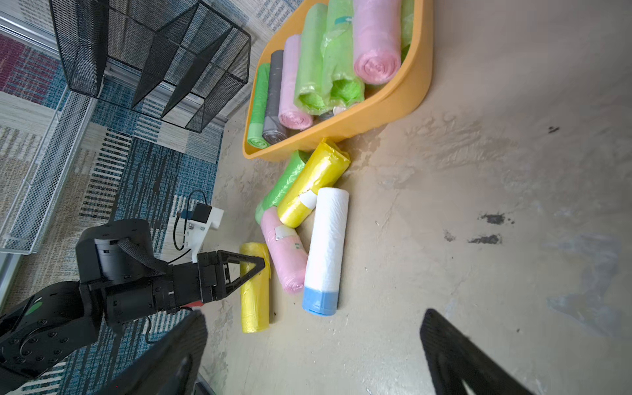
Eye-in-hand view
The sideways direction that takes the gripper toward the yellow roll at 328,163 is right.
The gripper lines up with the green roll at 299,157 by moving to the left.
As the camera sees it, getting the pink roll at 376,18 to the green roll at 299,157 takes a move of 3.3 inches left, 4.1 inches down and 5.7 inches forward.
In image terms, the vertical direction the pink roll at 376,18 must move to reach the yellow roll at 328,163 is down.
